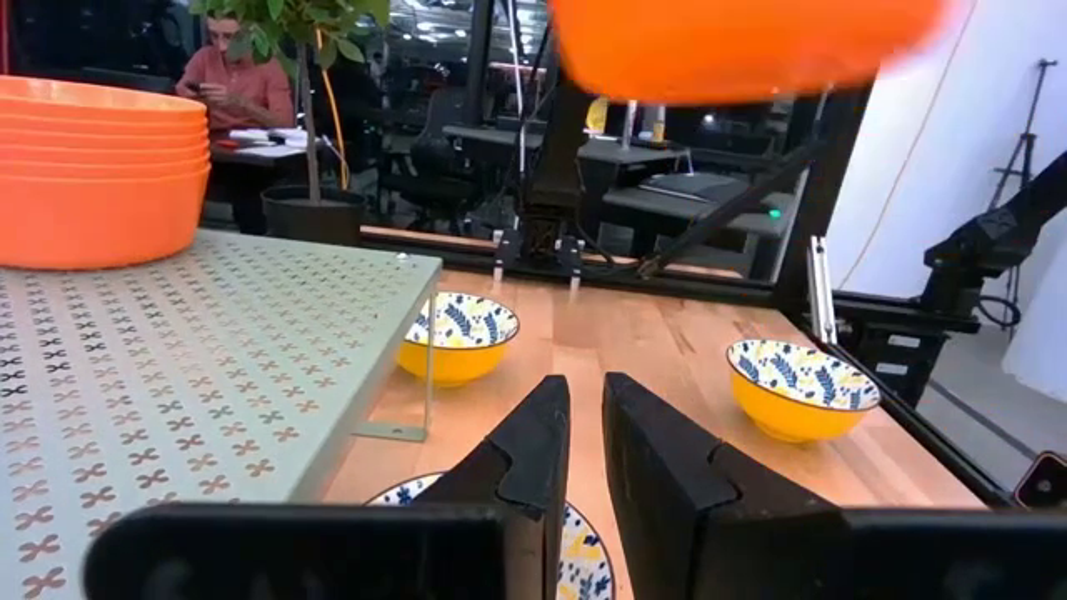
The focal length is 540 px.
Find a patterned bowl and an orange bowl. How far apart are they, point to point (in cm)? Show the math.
Patterned bowl: pixel (587, 575), depth: about 24.8 cm
Orange bowl: pixel (79, 224), depth: about 25.4 cm
Offset across the image: about 29.1 cm
Depth offset = 25.4 - 24.8 = 0.6 cm
Total distance = sqrt(offset across the image^2 + depth offset^2) = sqrt(29.1^2 + 0.6^2) = 29.1 cm
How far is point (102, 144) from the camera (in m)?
0.249
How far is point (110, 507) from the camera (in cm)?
13.0
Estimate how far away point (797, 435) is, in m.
0.443
